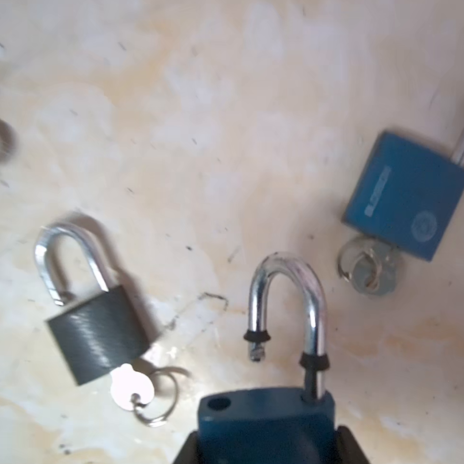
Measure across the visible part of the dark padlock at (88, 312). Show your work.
True span ≈ 6.0 cm
Opposite edges: (46, 226), (116, 367)
Apparent span = √((116 − 46)² + (367 − 226)²) = 157 px
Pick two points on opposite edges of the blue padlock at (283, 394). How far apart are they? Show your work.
True span ≈ 3.2 cm
Opposite edges: (215, 394), (330, 394)
Apparent span = 330 − 215 = 115 px
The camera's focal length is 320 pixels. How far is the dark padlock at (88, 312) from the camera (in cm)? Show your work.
Distance from the camera = focal length × true span / apparent span = 320 × 6.0 / 157 = 12.2 cm
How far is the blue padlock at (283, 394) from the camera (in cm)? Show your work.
Distance from the camera = focal length × true span / apparent span = 320 × 3.2 / 115 = 8.9 cm
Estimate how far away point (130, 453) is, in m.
0.143
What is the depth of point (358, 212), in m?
0.120
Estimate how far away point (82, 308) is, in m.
0.124
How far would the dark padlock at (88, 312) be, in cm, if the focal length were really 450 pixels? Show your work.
Distance from the camera = focal length × true span / apparent span = 450 × 6.0 / 157 = 17.2 cm
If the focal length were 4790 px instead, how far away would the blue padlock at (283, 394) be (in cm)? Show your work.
Distance from the camera = focal length × true span / apparent span = 4790 × 3.2 / 115 = 133.3 cm
